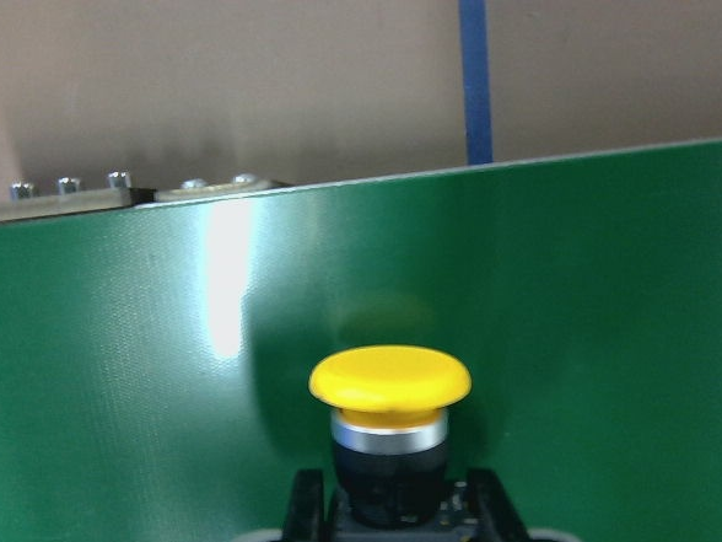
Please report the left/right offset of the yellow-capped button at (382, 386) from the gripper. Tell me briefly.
Close to 0.7cm left.

